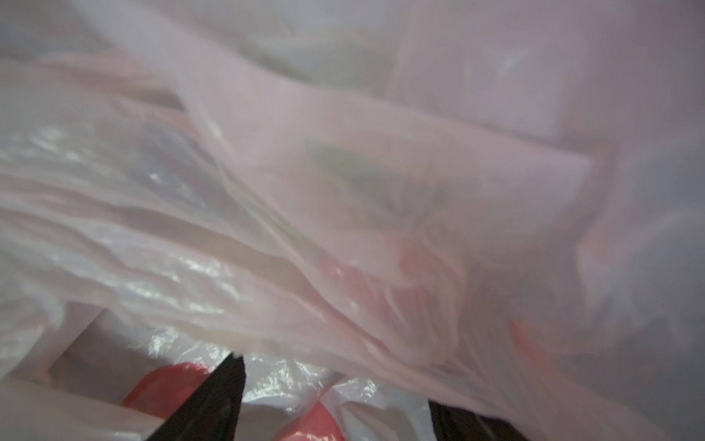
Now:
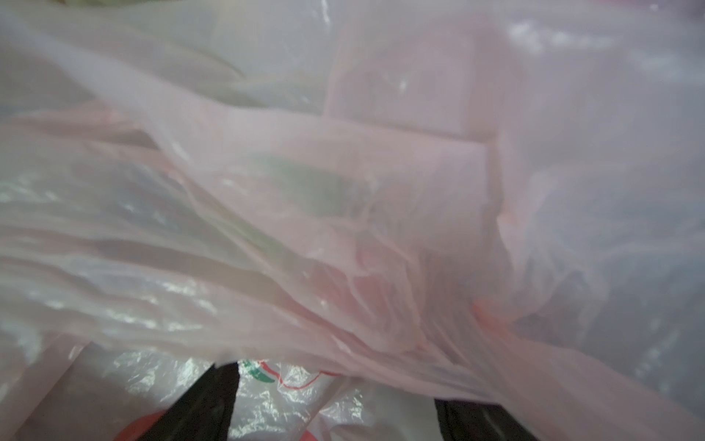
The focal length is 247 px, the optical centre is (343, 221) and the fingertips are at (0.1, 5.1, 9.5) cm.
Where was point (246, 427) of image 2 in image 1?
[261, 391]
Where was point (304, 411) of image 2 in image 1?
[318, 383]
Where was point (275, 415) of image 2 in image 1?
[290, 384]
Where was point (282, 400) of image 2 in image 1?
[297, 370]
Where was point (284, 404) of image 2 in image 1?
[299, 374]
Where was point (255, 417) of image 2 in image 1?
[270, 383]
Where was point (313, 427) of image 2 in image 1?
[326, 400]
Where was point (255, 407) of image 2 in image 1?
[271, 373]
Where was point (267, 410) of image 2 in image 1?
[282, 378]
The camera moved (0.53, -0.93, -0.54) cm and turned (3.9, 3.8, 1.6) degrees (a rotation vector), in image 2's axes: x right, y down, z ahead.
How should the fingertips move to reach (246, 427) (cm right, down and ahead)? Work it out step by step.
In image 1: (261, 391)
Lens distortion: small, but non-square pixels can throw off triangulation
Depth ≈ 14.0 cm
Right of the camera ≈ -5.5 cm
Down from the camera ≈ 10.9 cm
Offset = (right, down, depth) - fingertips = (-5.5, 10.9, 14.0) - (0.1, 5.1, 9.5) = (-5.6, 5.8, 4.5) cm
Between the fingers? no
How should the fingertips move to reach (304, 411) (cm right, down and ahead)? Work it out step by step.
In image 1: (318, 383)
Lens distortion: small, but non-square pixels can throw off triangulation
Depth ≈ 14.3 cm
Right of the camera ≈ -2.3 cm
Down from the camera ≈ 10.2 cm
Offset = (right, down, depth) - fingertips = (-2.3, 10.2, 14.3) - (0.1, 5.1, 9.5) = (-2.4, 5.1, 4.8) cm
Between the fingers? no
